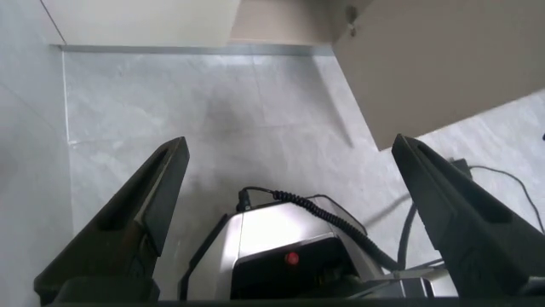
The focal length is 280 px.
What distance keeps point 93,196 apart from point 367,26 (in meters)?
0.910

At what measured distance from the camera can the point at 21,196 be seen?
47.2 centimetres

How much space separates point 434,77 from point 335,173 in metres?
0.440

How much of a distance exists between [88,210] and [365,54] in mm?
905

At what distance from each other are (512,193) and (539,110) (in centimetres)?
63.2

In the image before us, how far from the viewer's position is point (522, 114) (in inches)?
59.46

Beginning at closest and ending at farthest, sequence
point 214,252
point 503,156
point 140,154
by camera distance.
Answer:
point 214,252
point 140,154
point 503,156

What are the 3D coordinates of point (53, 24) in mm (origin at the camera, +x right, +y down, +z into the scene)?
(-483, -290, 604)

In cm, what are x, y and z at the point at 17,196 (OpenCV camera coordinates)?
(-42.9, 6.9, 46.0)

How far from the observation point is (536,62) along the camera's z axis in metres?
0.514

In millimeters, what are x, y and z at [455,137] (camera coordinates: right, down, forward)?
(838, -83, 1257)

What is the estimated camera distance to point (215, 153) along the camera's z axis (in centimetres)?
86.1

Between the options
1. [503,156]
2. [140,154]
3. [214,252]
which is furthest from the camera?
[503,156]

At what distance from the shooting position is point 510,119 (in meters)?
1.455

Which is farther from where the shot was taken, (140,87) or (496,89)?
(140,87)

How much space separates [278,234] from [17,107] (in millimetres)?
541

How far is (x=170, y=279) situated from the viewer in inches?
29.02

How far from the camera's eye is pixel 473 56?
0.602m

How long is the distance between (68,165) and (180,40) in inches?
17.37

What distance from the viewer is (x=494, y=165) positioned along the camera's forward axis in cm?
131.8

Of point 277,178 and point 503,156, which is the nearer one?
point 277,178

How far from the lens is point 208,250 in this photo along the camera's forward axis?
0.565 m

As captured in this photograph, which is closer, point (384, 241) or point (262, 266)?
point (262, 266)
